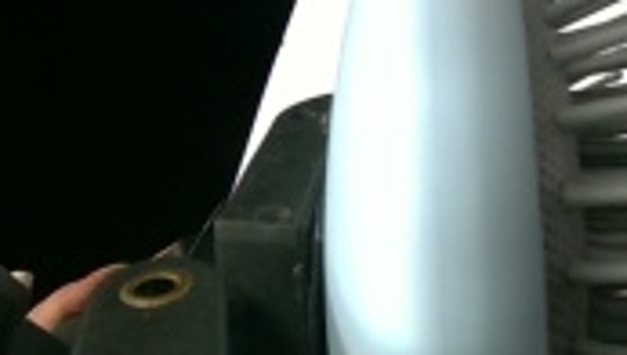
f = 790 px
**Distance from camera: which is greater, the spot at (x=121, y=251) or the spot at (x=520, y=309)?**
Looks like the spot at (x=121, y=251).

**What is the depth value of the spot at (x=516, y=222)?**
Its depth is about 2 inches.

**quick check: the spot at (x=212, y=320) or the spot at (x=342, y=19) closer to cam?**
The spot at (x=212, y=320) is closer to the camera.

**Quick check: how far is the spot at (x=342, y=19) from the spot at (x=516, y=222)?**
I get 19 inches.

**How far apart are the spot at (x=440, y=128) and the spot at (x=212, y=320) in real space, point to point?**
roughly 1 inch

